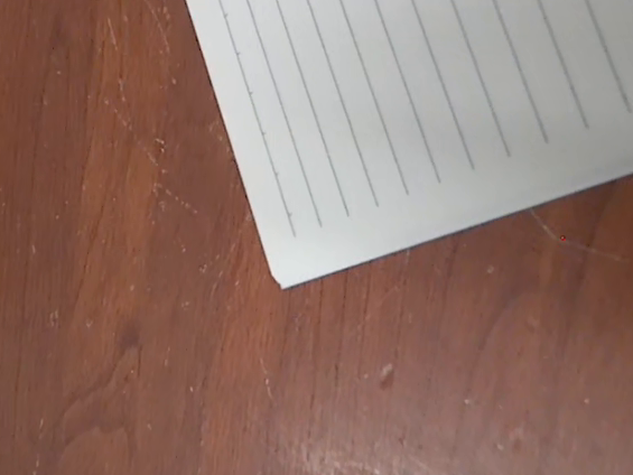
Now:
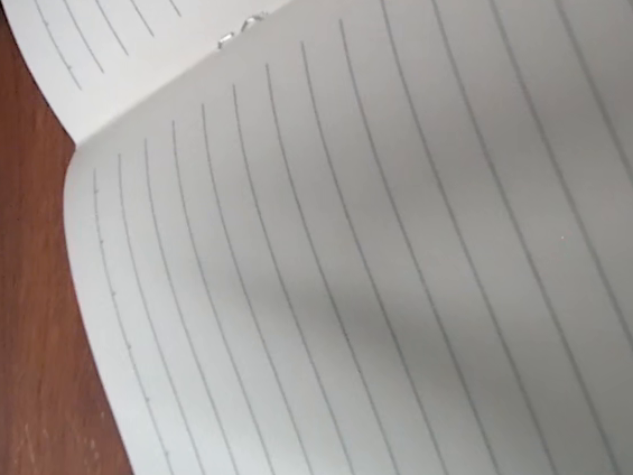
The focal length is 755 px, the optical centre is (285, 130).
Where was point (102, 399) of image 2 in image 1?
out of view
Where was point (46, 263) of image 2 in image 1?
out of view
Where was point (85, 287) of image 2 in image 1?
out of view
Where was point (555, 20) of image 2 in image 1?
out of view
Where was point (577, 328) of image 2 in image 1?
out of view
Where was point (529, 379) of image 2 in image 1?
out of view
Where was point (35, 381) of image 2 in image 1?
out of view
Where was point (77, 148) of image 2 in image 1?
out of view
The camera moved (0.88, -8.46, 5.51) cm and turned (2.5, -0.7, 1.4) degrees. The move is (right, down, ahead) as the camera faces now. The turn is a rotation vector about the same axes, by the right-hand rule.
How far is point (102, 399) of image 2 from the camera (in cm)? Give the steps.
In image 1: out of view, so can't triangulate
Depth: about 15.9 cm
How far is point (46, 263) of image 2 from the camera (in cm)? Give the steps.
In image 1: out of view, so can't triangulate
Depth: about 17.3 cm
